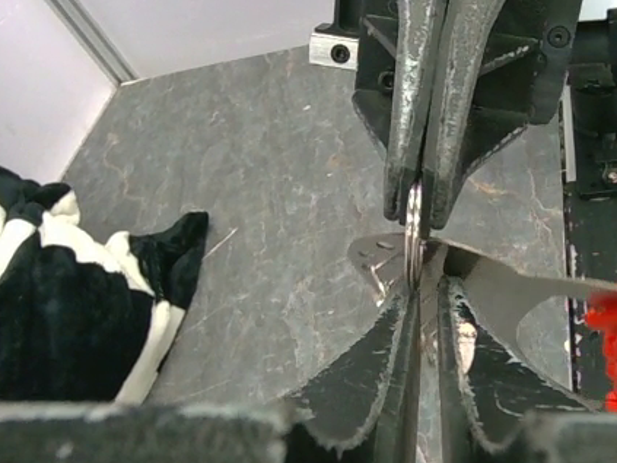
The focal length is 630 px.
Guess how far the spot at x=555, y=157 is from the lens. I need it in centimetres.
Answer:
61.5
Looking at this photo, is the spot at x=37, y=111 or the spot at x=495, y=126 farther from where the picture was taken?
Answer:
spot at x=37, y=111
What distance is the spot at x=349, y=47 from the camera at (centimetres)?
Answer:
19.2
